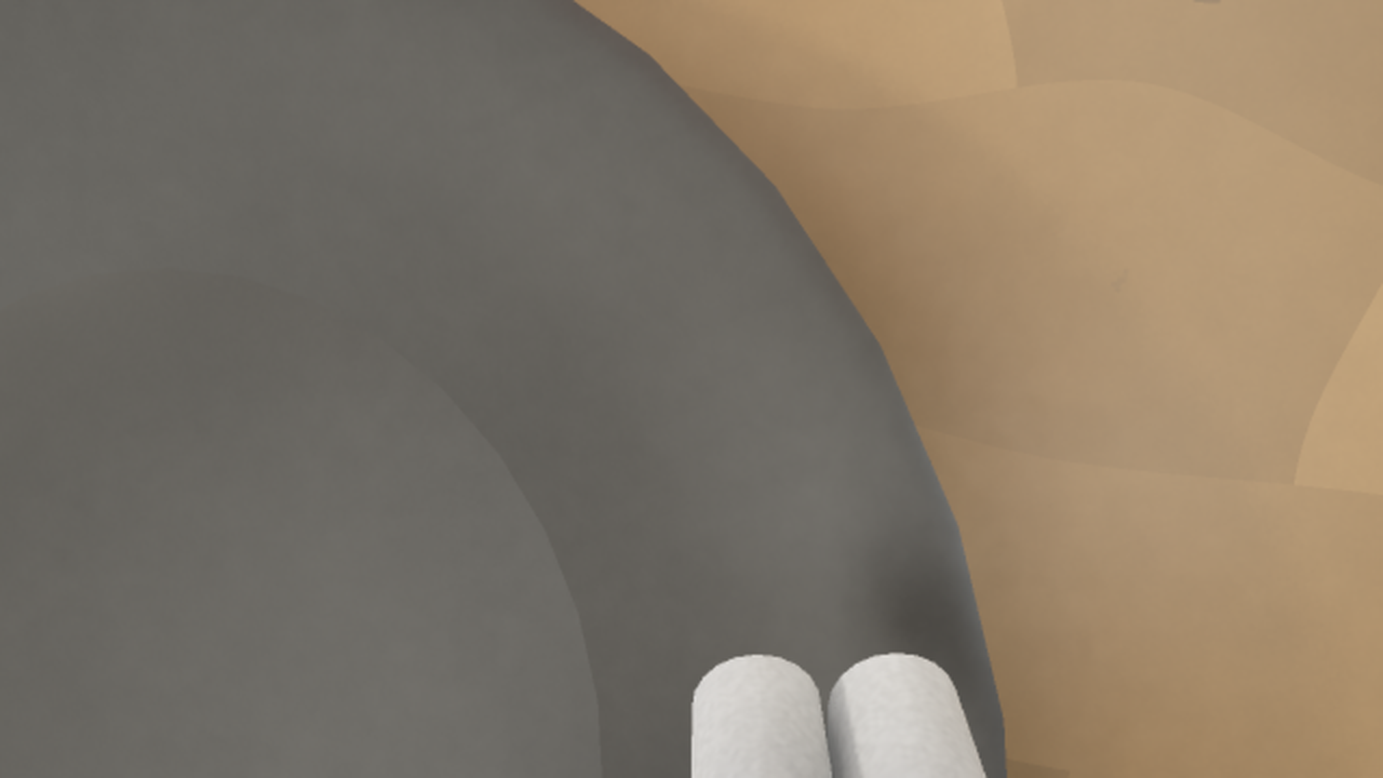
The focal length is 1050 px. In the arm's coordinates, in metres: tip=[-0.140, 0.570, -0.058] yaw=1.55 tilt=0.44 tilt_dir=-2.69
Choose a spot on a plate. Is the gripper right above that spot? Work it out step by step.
Plate: pixel (422, 405)
Going straight down, the gripper lands at: (841, 666)
Error right in the picture: about -0.056 m
Error up in the picture: about 0.028 m
Picture right, in the arm's axes = (cos(yaw), sin(yaw)) = (cos(1.55), sin(1.55)) = (0.021, 1.000)
Picture up, in the arm's axes = (-sin(yaw), cos(yaw)) = (-1.000, 0.021)
Move = error right * picture right + error up * picture up = -0.056 * (0.021, 1.000) + 0.028 * (-1.000, 0.021) = (-0.029, -0.055) m
New position = tip + move = (-0.140, 0.570) + (-0.029, -0.055) = (-0.169, 0.515) m
Length of the move = sqrt((-0.029)^2 + (-0.055)^2) = 0.062 m
Lined up (within 0.02 m)? 0.062 >= 0.02, so no
